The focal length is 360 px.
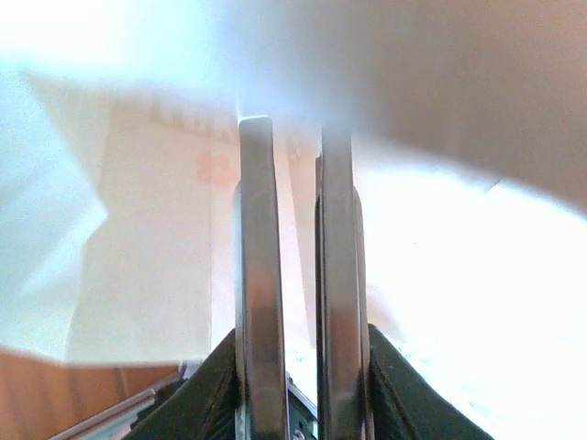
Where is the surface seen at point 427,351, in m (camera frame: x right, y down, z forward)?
(0.098, 0.094, 0.261)

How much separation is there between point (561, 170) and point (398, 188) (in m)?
0.095

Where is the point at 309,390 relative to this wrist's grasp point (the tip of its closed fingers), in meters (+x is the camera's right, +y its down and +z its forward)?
(0.014, 0.153, 0.297)

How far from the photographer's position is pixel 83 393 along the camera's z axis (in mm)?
652

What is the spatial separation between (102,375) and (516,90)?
0.768m

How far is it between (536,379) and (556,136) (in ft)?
0.453

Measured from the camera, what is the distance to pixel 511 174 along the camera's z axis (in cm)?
19.0

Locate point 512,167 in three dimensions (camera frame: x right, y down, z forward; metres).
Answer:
(0.116, -0.030, 0.189)

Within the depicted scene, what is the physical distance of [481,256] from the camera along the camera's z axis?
214mm

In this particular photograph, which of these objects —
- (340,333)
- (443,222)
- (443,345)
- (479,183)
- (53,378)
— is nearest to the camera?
(340,333)

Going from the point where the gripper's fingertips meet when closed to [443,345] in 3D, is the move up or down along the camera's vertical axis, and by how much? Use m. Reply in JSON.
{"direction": "down", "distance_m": 0.053}

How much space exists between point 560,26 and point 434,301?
0.169 metres

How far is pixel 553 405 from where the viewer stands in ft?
0.660

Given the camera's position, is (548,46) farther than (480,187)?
No

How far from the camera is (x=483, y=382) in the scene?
0.758 ft

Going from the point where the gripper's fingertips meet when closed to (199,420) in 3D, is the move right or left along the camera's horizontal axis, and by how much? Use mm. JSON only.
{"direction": "left", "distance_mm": 16}

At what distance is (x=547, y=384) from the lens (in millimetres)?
201

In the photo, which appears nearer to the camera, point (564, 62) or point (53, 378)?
point (564, 62)

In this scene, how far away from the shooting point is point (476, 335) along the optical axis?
0.748ft

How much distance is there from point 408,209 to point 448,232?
0.032 metres

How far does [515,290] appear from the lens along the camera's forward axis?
20.3 centimetres

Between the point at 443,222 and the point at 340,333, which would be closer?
the point at 340,333

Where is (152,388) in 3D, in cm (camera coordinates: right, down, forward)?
(-29.3, 33.9, 73.0)

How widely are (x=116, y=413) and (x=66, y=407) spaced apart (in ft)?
0.277

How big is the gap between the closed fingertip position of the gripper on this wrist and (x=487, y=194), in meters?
0.159

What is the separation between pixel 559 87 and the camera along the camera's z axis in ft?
0.542

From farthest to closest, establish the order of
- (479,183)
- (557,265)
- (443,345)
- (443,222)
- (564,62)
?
(443,345) → (443,222) → (479,183) → (557,265) → (564,62)
